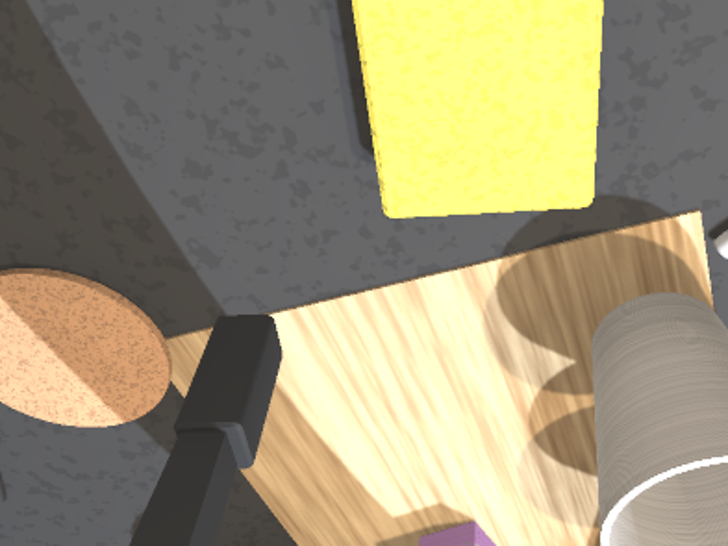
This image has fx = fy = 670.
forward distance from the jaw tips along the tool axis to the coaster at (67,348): 5 inches
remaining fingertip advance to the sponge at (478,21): 4 inches
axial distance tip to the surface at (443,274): 5 inches
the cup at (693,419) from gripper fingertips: 6 inches
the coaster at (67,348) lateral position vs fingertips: 7 inches to the left
